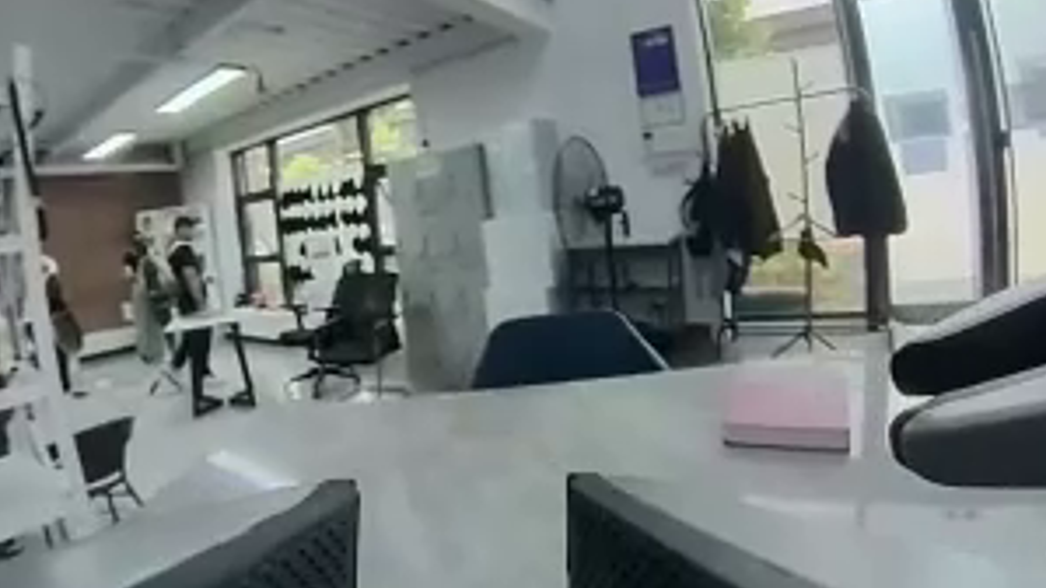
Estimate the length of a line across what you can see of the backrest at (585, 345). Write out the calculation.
Real size ≈ 34.5 cm
Endpoints: (485, 355), (645, 340)
Apparent size = √((645 - 485)² + (355 - 340)²) = 161 px
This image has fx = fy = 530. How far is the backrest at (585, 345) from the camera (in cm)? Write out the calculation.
Depth = focal length · real size / apparent size = 530 · 34.5 / 161 = 113.6 cm
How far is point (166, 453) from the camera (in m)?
3.054
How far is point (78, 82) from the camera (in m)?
3.843
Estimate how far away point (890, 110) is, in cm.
290.1
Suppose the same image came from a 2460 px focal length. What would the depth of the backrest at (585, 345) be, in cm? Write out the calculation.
Depth = focal length · real size / apparent size = 2460 · 34.5 / 161 = 527.1 cm
